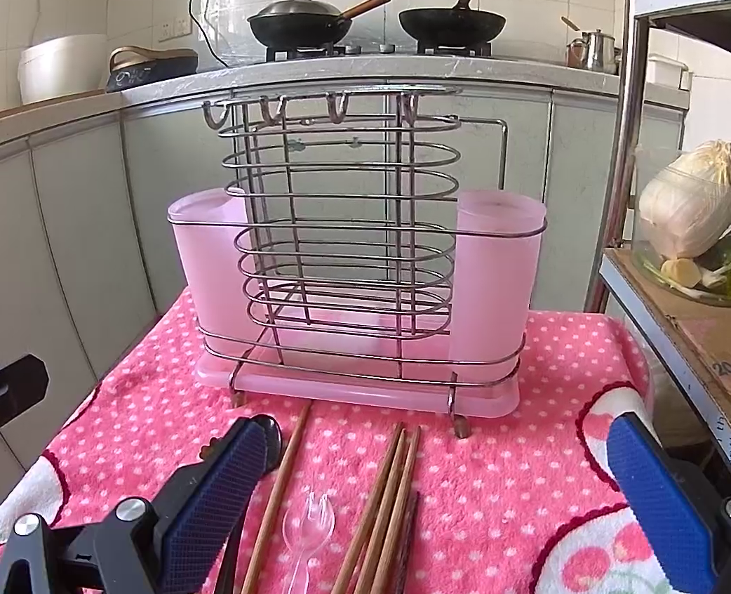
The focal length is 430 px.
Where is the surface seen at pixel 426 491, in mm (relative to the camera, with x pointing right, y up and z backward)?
(37, -130, -267)

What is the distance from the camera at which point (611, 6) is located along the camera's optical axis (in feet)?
3.695

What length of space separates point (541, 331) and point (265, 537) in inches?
12.51

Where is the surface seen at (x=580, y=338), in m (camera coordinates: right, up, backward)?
(0.209, -0.042, -0.386)

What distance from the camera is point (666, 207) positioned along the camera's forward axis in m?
0.393

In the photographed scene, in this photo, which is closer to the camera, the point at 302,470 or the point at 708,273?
the point at 302,470

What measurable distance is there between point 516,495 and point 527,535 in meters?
0.034

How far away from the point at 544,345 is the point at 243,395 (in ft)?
0.930

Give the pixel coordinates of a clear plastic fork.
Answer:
(295, 577)

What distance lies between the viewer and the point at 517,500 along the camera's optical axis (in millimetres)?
249

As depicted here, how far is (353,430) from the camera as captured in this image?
0.323 meters

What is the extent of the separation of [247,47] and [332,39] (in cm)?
47.6

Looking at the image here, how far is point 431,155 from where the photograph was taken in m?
0.988

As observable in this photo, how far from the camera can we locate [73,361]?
0.927m

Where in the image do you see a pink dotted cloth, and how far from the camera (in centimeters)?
(506, 507), 24.6 centimeters

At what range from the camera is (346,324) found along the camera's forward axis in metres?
0.380

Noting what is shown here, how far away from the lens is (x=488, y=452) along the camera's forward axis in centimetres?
29.3
